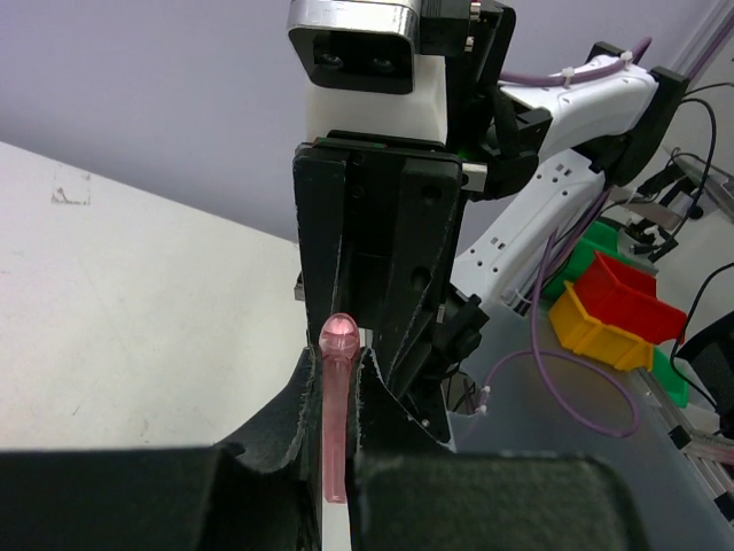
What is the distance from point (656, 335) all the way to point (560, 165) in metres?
0.467

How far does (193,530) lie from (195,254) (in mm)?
643

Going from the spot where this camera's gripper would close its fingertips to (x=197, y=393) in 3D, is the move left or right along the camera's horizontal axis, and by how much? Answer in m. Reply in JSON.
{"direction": "left", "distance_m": 0.170}

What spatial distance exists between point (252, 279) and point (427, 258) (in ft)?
1.625

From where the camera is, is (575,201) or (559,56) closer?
(575,201)

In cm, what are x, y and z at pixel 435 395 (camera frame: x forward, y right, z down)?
(56.4, 7.7, 14.7)

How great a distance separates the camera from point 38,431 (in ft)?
1.184

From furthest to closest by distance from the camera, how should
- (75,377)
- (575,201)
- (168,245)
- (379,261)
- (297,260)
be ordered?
1. (297,260)
2. (168,245)
3. (575,201)
4. (75,377)
5. (379,261)

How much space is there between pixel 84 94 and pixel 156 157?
13.0 centimetres

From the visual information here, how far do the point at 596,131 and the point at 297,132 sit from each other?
0.459 m

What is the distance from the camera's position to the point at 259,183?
75.1 cm

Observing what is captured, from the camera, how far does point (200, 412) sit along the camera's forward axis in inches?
17.03

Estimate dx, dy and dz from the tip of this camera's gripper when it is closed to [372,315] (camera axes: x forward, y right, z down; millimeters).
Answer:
(67, 7, -7)

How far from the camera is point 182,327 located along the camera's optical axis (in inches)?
20.01

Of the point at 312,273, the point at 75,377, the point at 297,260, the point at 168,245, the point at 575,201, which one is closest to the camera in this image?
the point at 312,273

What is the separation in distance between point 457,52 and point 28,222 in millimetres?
595

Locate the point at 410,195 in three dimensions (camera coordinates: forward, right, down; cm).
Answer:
(16.9, 1.3, -3.1)

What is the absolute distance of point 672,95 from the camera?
403mm

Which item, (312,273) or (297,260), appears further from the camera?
(297,260)

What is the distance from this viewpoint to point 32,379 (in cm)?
39.2

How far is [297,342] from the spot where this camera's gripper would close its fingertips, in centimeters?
42.9

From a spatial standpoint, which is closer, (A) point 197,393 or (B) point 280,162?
(A) point 197,393

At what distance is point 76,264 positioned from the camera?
20.44 inches

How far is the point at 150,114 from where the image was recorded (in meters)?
0.688

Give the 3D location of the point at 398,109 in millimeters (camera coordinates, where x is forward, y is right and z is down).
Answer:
(174, 10, -66)

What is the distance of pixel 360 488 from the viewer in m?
0.032

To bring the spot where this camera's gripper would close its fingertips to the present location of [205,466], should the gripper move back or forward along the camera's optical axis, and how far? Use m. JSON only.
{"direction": "back", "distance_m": 0.116}
